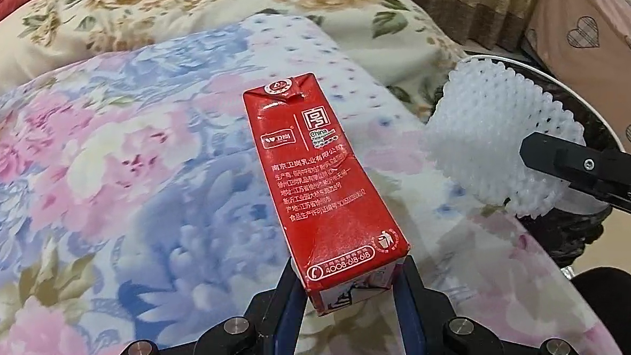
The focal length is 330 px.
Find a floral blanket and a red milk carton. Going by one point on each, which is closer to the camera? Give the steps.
Floral blanket: pixel (118, 214), depth ≈ 17.4 cm
Red milk carton: pixel (347, 244), depth ≈ 9.0 cm
Depths: 9.0 < 17.4
Closer to the camera: red milk carton
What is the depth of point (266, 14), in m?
0.40
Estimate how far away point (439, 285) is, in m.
0.17
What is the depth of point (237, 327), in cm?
7.5
